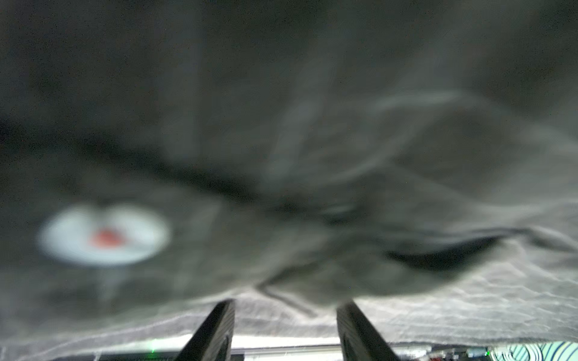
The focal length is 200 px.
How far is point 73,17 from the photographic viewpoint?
0.043 m

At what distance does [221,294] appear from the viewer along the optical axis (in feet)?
0.393

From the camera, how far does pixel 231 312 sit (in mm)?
85

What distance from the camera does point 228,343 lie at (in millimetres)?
85

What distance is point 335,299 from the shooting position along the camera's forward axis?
0.443 ft

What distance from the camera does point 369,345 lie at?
63 millimetres
